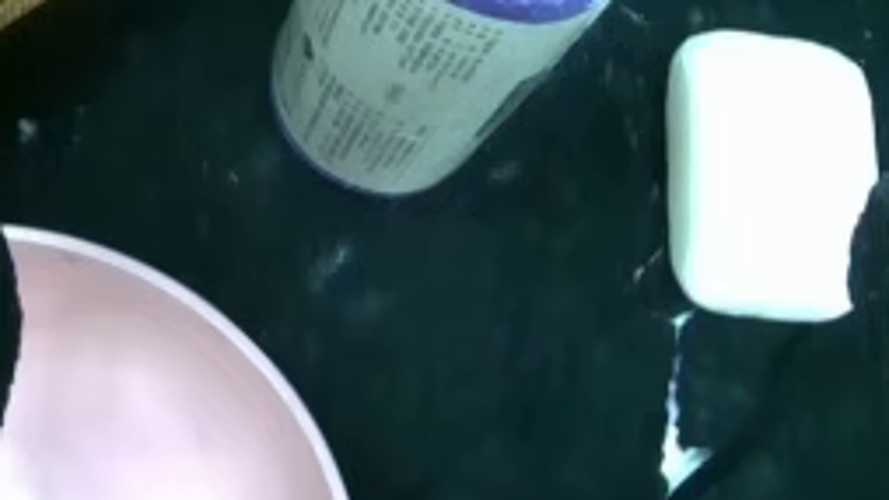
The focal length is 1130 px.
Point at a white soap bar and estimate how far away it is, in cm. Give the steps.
Position in the image: (771, 131)
Edge pixels: (670, 176), (876, 176)
Apparent size = 876 - 670 = 206 px
Actual size ≈ 6.4 cm
Distance from the camera = focal length × actual size / apparent size = 1130 × 6.4 / 206 = 35.1 cm
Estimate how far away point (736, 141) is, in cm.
33.0
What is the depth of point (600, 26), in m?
0.35
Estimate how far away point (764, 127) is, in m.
0.33
